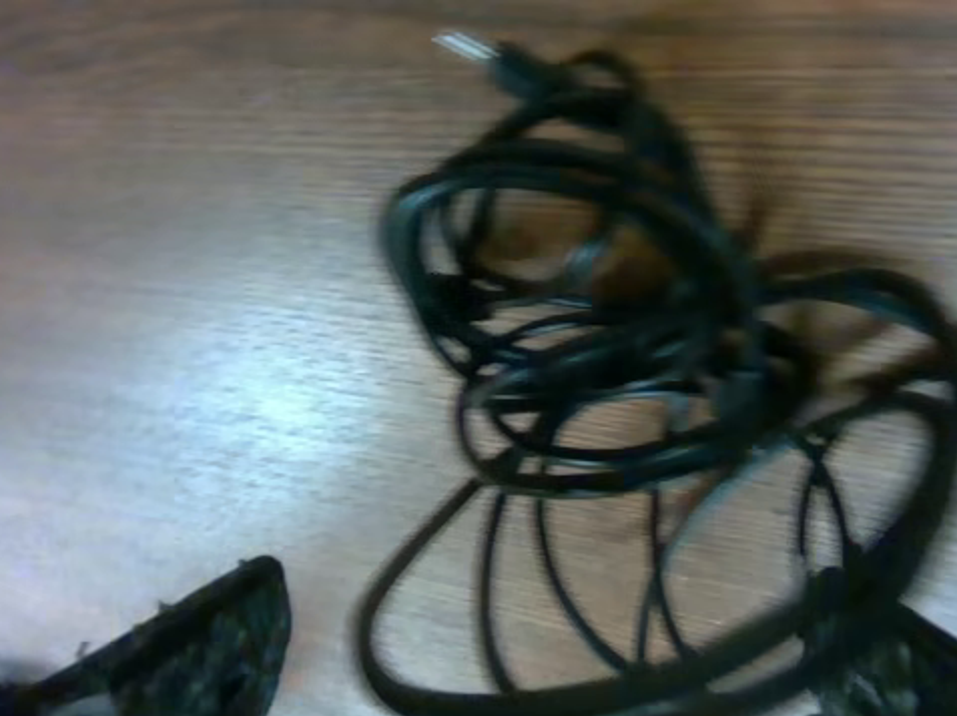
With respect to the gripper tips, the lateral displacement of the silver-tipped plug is 2 cm left.
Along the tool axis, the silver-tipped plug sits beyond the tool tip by 8 cm.
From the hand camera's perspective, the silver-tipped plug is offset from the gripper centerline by 8 cm up.
